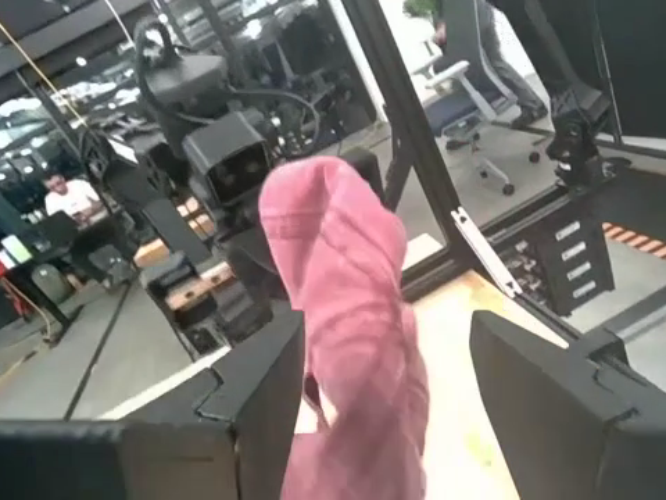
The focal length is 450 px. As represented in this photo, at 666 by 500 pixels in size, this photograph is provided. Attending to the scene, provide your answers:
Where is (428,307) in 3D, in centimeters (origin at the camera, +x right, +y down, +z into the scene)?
(14.8, 9.0, 69.3)

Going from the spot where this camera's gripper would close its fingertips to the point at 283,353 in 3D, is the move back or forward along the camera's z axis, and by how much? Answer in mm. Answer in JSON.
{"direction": "back", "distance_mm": 27}

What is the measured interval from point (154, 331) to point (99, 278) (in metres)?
1.316

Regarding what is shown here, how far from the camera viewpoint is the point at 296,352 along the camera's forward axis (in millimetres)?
90

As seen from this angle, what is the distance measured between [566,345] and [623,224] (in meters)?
1.759

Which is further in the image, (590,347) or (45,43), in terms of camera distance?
(45,43)

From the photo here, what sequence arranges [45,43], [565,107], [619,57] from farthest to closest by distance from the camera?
1. [45,43]
2. [619,57]
3. [565,107]

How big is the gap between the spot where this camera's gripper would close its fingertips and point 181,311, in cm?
23.6

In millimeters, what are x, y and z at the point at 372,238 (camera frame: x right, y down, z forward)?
(14, -4, 163)

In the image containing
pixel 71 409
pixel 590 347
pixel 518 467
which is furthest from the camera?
pixel 71 409

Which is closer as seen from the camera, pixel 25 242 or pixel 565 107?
pixel 565 107

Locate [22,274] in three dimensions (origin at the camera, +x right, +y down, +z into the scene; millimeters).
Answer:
(-2938, 232, 4330)

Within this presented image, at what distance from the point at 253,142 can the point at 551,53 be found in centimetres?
58.2

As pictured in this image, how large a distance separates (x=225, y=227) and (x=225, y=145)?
0.189ft

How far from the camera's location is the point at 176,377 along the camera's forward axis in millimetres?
886

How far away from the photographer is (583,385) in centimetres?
6.7

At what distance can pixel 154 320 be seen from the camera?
359.7 centimetres

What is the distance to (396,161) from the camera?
645 mm

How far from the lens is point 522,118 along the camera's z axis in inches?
132.21

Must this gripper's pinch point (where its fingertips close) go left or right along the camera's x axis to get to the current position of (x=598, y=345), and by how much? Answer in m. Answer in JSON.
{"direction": "right", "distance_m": 0.276}

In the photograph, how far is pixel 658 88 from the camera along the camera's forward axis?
2.100 metres

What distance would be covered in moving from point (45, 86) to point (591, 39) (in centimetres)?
406.7

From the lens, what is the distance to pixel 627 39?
2.102 metres

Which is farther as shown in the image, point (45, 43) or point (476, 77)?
point (45, 43)

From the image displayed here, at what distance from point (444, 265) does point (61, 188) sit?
4.132 m

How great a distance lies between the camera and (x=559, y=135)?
0.699 metres

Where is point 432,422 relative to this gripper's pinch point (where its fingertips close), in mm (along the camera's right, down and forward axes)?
(100, 179, 400)
